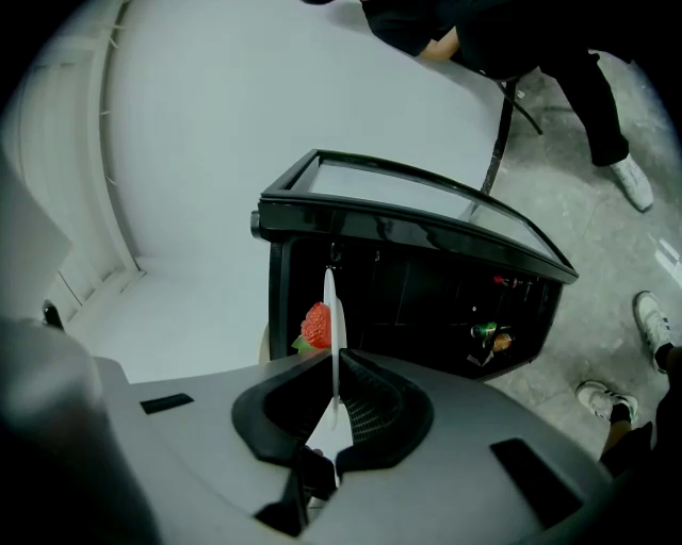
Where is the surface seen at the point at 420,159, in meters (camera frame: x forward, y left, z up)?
(0.695, -0.409, 0.578)

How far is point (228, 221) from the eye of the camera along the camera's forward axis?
813mm

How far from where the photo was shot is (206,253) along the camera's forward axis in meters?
0.90

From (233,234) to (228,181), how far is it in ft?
1.03

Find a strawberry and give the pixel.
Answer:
(317, 326)

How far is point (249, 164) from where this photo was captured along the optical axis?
65.3cm

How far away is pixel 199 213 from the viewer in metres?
0.76

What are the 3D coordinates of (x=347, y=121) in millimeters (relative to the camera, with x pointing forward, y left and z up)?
(577, -27, 671)

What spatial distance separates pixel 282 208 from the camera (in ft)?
0.55

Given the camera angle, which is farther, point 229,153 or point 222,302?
point 222,302

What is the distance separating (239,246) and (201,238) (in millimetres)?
282

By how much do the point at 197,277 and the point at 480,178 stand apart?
2.07m

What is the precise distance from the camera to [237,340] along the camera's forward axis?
28.66 inches

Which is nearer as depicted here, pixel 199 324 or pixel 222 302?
pixel 199 324

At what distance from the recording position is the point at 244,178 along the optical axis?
0.69 metres

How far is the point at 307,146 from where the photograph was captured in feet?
2.08

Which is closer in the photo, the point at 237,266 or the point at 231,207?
the point at 231,207

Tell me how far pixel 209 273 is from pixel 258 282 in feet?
1.28
